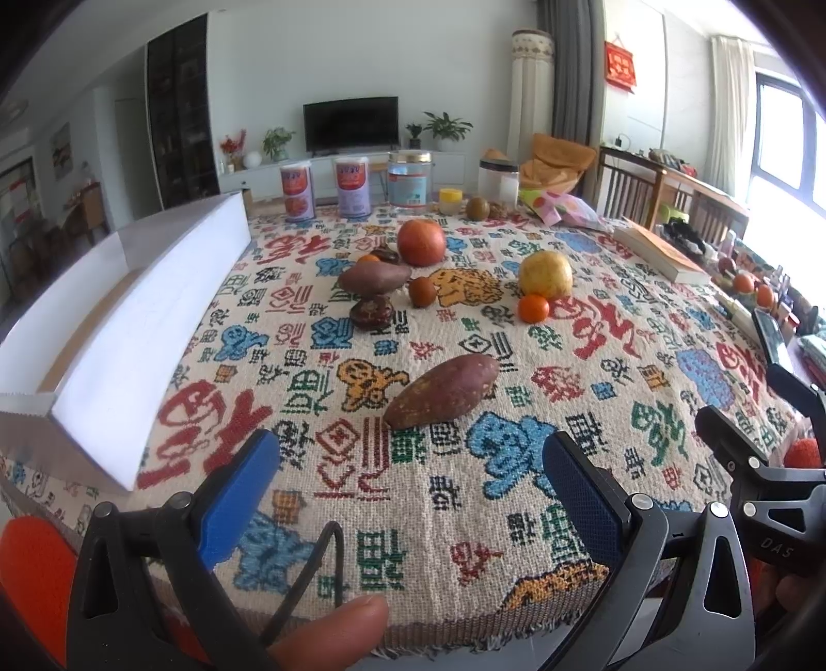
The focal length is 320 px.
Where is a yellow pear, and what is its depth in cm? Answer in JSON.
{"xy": [546, 273], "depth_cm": 30.7}
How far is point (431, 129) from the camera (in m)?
2.451
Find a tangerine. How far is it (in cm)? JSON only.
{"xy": [533, 308], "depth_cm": 31.1}
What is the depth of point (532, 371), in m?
0.265
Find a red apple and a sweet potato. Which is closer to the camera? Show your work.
Red apple: at (422, 242), depth ≈ 39.1 cm
Sweet potato: at (443, 392), depth ≈ 20.9 cm
Compare the depths: 20.9 < 39.1
Closer to the camera: sweet potato
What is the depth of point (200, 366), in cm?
26.9
